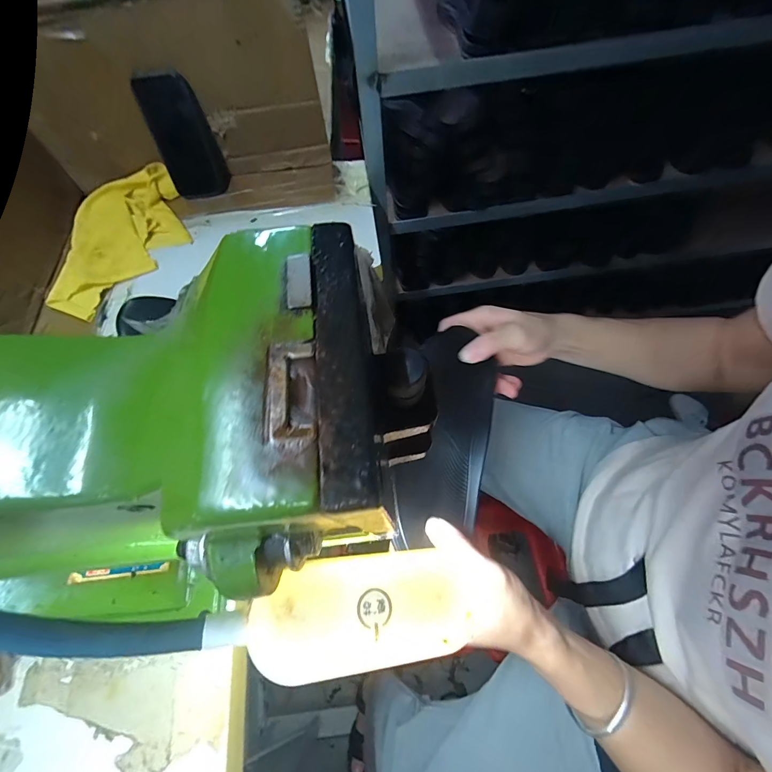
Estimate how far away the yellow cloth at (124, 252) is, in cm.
59.4
